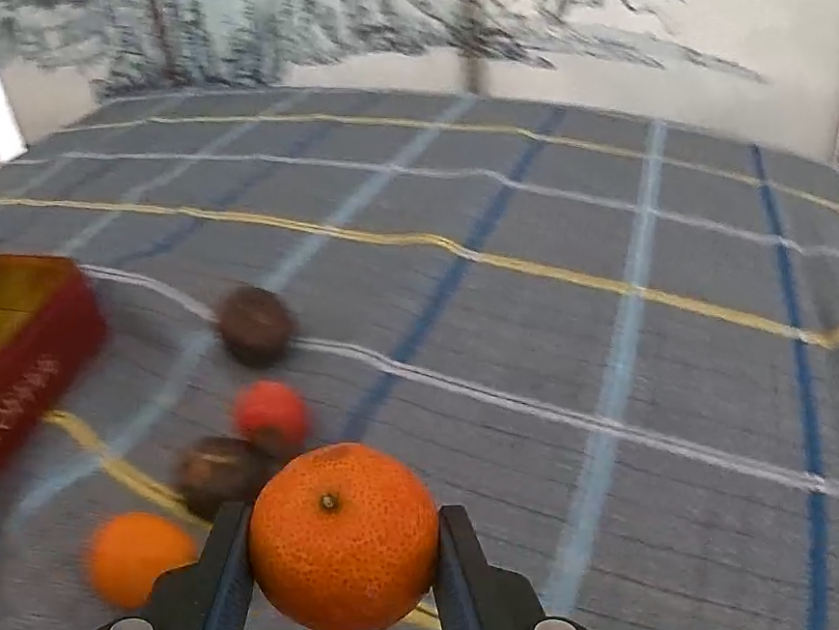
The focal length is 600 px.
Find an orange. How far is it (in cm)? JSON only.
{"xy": [345, 524], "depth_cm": 10.4}
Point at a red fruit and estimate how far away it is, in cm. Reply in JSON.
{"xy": [269, 406], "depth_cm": 24.5}
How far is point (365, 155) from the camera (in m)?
0.501
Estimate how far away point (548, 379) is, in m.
0.269
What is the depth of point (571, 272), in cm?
33.2
